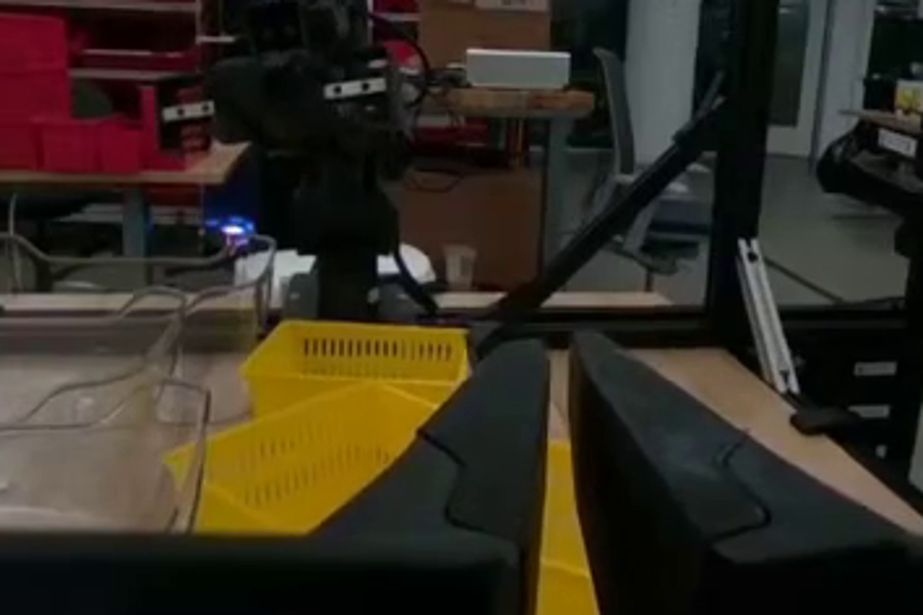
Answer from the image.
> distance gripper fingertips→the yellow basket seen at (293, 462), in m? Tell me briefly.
My estimate: 0.413m.
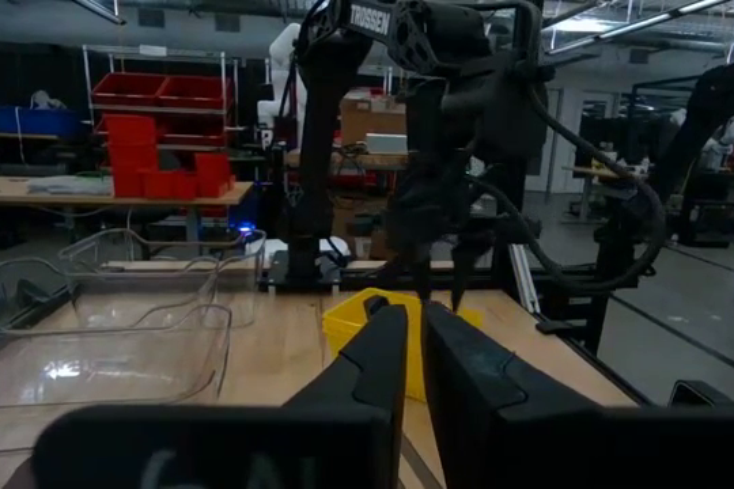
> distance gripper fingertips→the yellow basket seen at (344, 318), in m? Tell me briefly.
My estimate: 0.404m.
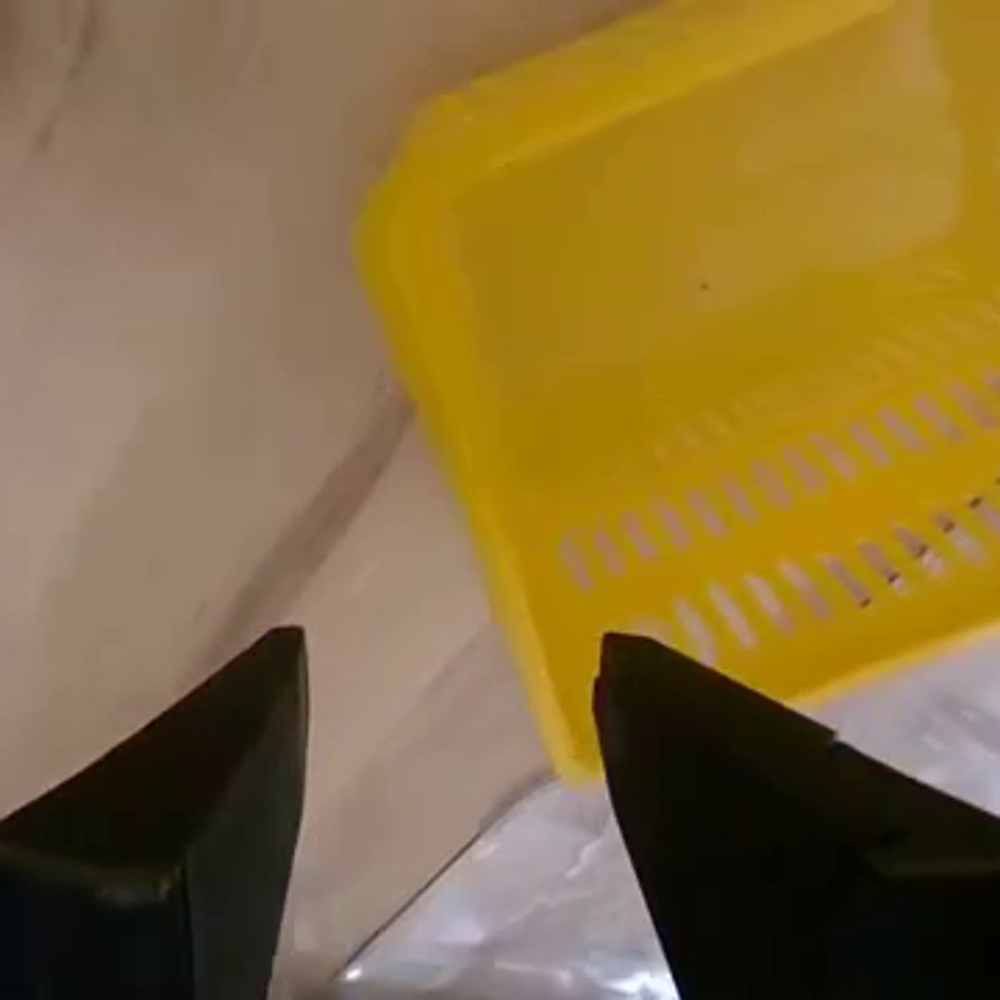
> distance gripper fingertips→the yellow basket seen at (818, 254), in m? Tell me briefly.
My estimate: 0.111m.
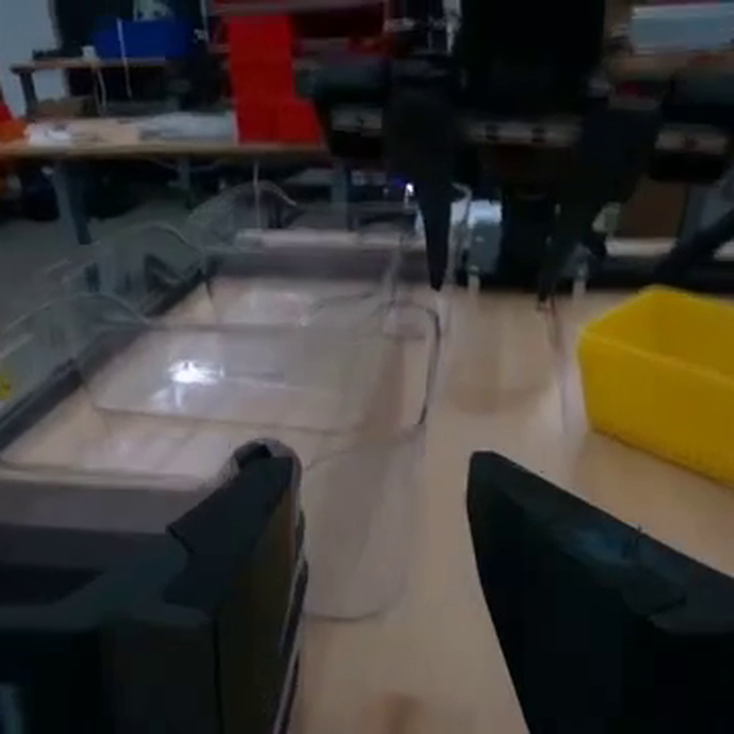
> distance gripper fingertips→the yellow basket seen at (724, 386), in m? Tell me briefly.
My estimate: 0.335m.
